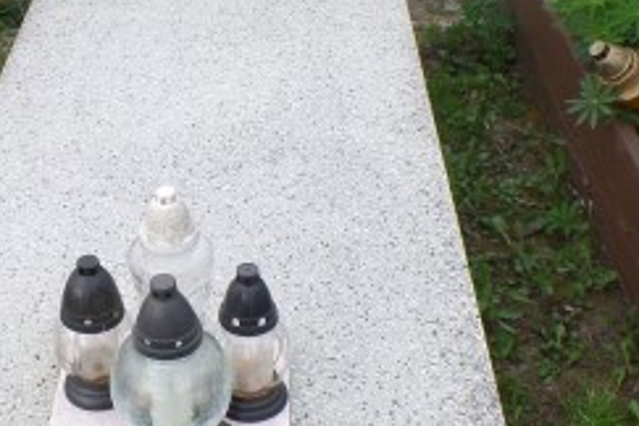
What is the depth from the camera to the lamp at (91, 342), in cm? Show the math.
Opposite edges: (98, 257), (81, 409)
Real size across the line of sight ≈ 21.4 cm
Size in pixels = √((98 − 81)² + (409 − 257)²) = 153 px
Focal length ≈ 1120 px
Distance = focal length × real size / size in pixels = 1120 × 21.4 / 153 = 156.7 cm
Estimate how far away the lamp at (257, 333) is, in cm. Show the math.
Opposite edges: (244, 262), (260, 422)
Real size across the line of sight ≈ 21.9 cm
Size in pixels = √((260 − 244)² + (422 − 262)²) = 161 px
Distance = focal length × real size / size in pixels = 1120 × 21.9 / 161 = 152.3 cm
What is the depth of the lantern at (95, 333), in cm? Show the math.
Opposite edges: (95, 256), (80, 409)
Real size across the line of sight ≈ 21.5 cm
Size in pixels = √((95 − 80)² + (409 − 256)²) = 154 px
Distance = focal length × real size / size in pixels = 1120 × 21.5 / 154 = 156.4 cm
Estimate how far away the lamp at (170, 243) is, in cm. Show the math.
Opposite edges: (165, 184), (207, 319)
Real size across the line of sight ≈ 21.1 cm
Size in pixels = √((207 − 165)² + (319 − 184)²) = 141 px
Distance = focal length × real size / size in pixels = 1120 × 21.1 / 141 = 167.6 cm
